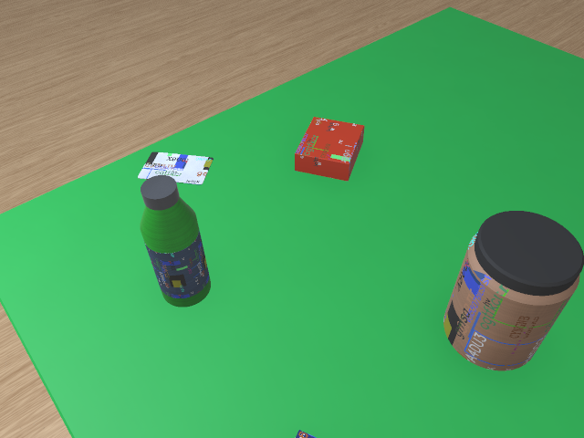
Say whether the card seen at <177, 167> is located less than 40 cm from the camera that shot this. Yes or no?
no

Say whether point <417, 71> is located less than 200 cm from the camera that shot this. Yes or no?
yes

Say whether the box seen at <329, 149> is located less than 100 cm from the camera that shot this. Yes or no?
yes

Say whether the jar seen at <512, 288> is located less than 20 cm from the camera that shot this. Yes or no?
no

